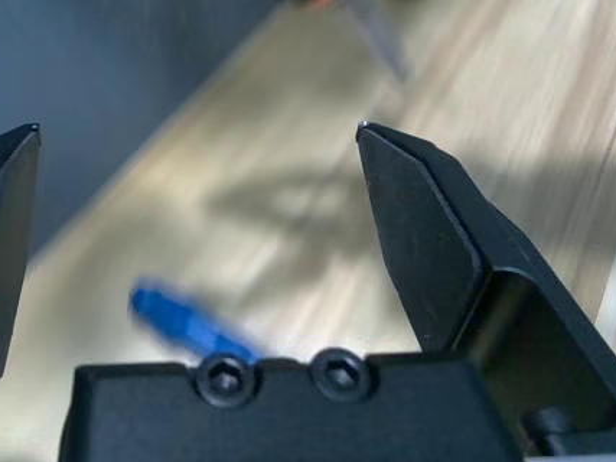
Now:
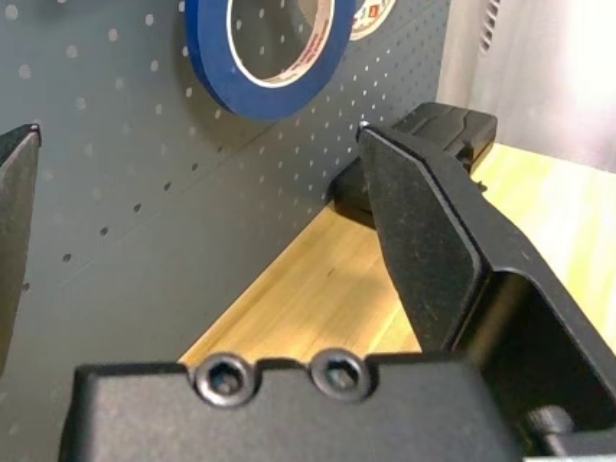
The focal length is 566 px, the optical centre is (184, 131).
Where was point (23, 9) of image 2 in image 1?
out of view
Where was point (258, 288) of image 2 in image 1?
[252, 59]
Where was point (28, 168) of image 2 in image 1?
on the gripper
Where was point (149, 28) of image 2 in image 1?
out of view
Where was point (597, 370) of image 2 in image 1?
on the gripper
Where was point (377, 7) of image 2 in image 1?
out of view
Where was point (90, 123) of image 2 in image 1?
out of view
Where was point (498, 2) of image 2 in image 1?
out of view
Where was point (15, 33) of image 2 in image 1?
out of view
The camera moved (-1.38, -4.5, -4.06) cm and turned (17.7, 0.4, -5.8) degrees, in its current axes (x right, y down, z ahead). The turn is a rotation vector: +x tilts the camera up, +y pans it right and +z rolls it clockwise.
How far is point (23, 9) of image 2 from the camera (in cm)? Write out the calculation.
Same point in image 1: out of view, so can't triangulate
Depth ≈ 22.6 cm
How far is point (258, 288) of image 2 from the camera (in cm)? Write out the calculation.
Same point in image 1: (252, 59)
Lens distortion: small
With the camera's turn undone = (252, 59) rotated by (-17.7, -0.4, 5.8) degrees = (247, 242)
Shift in y = 242 − 288 = -46 px
Pixels from centre = 242 − 131 = 111 px
Depth = (focal length × move down − pixels from centre × move ahead) ÷ shift = (566 × (-4.5) − 111 × (-4.06)) ÷ (-46) = (-2547 − (-450.66)) ÷ (-46) = -2096.34 ÷ (-46) = 45.6 cm
